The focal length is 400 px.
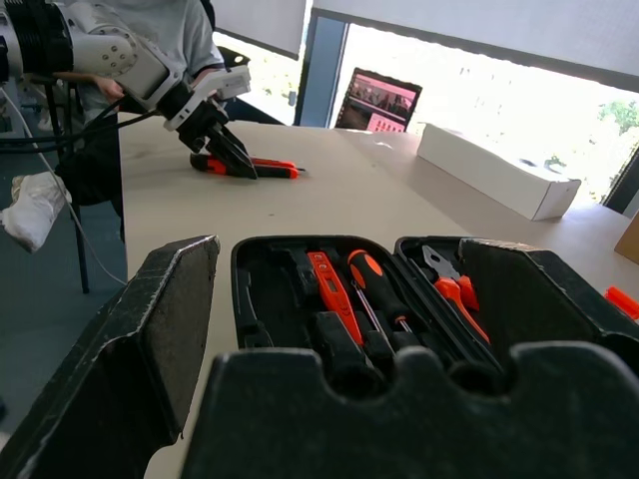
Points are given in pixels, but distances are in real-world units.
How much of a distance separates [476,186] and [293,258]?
435mm

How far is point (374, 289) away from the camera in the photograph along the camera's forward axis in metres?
0.31

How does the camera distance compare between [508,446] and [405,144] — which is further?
[405,144]

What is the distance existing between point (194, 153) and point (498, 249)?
1.539 ft

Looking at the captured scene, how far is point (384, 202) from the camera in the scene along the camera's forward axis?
0.54m

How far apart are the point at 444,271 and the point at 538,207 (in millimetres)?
307

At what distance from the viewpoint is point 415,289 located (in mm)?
307

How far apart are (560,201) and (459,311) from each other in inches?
15.40

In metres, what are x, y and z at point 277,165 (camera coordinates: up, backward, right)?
(0.098, -0.529, -0.050)

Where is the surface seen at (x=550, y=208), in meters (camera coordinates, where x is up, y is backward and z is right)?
(0.044, -0.567, 0.344)

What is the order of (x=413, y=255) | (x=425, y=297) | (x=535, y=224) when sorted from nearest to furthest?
(x=425, y=297), (x=413, y=255), (x=535, y=224)

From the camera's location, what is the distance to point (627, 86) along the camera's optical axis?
67.8cm

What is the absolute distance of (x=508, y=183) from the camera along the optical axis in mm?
585

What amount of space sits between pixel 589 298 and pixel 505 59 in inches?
38.64

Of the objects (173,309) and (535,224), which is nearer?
(173,309)

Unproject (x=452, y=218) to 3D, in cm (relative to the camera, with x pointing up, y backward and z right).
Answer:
(2.7, -53.3, 18.8)

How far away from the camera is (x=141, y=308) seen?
61 millimetres

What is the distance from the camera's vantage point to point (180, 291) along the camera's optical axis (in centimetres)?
7.2

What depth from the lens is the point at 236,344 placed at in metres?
0.27

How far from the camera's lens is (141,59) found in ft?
1.36

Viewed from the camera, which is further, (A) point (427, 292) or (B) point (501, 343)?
(A) point (427, 292)

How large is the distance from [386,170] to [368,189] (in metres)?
0.12

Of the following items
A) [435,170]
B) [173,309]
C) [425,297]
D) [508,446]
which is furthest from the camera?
[435,170]
